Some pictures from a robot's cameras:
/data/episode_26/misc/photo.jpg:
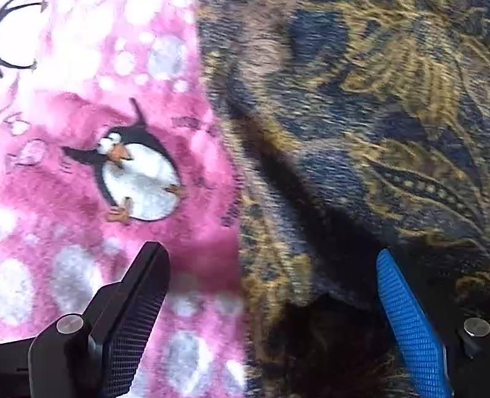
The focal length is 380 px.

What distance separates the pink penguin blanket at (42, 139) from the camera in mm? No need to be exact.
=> 145 mm.
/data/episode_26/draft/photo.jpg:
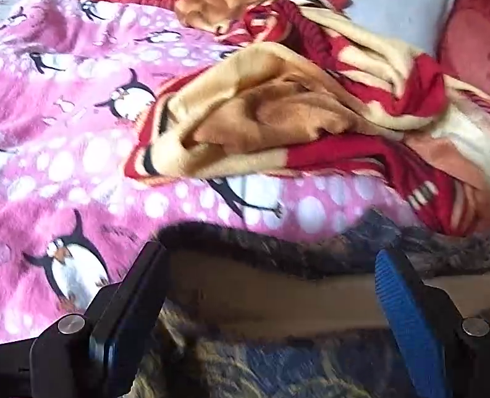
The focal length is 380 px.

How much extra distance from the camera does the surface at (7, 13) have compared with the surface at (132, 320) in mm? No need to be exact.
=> 279 mm.
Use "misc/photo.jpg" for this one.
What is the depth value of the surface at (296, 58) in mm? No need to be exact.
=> 139 mm.
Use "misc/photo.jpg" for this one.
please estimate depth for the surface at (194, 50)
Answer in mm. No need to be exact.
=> 163 mm.
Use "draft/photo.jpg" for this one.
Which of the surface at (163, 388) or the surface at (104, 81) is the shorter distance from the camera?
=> The surface at (163, 388).
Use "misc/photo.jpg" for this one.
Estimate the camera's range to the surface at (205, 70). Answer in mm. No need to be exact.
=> 149 mm.
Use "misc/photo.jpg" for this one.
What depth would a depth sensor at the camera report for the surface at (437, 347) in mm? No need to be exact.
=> 69 mm.
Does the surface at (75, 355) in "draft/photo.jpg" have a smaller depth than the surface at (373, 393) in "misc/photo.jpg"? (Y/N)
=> Y.
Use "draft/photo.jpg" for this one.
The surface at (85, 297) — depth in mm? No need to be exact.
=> 176 mm.
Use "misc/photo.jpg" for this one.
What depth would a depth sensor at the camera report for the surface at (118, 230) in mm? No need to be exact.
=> 130 mm.
